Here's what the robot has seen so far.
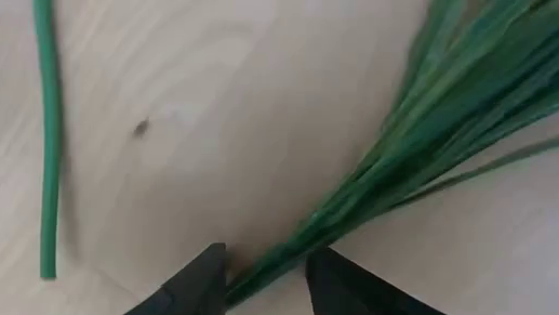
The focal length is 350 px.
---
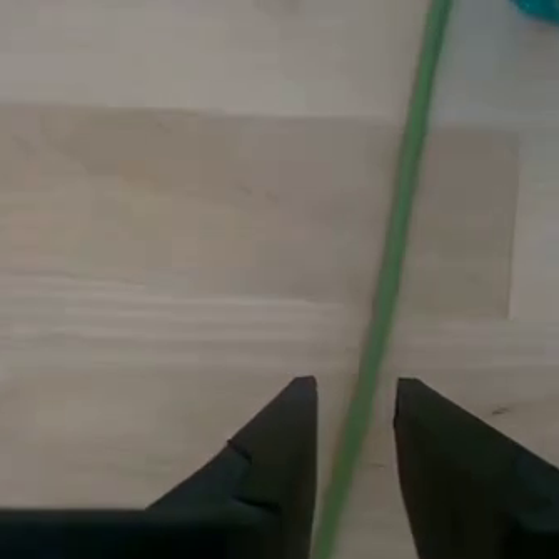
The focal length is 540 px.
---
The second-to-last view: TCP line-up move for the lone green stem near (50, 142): Left by 6 cm, up by 4 cm
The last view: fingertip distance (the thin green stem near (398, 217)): 5 cm
